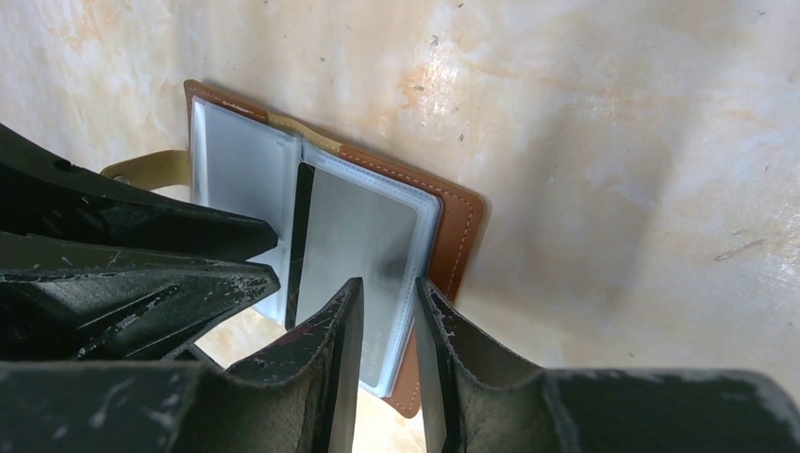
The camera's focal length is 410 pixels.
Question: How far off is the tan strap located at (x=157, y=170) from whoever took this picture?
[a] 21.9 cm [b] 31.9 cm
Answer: [a]

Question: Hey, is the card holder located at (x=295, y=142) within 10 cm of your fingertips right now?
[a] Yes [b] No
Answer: [a]

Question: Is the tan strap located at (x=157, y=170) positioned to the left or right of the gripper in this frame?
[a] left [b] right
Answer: [a]

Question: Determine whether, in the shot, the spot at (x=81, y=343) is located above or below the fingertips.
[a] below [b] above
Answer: [a]

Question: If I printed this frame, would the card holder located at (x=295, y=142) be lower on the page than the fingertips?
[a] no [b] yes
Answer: [a]

